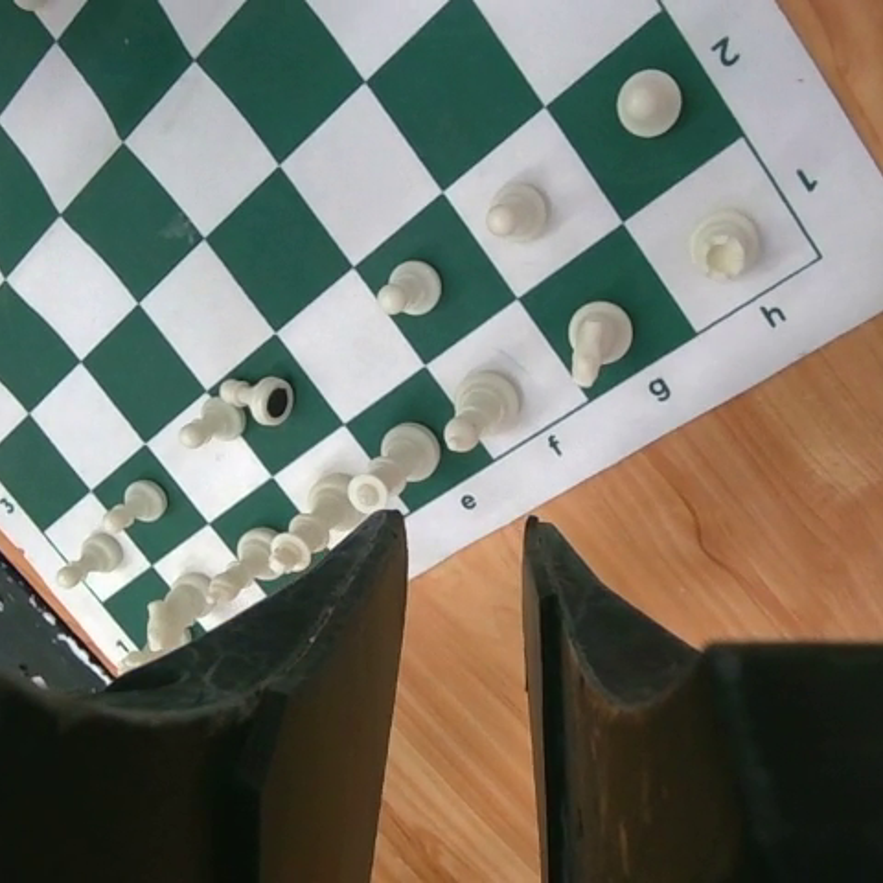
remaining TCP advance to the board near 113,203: 6 in.
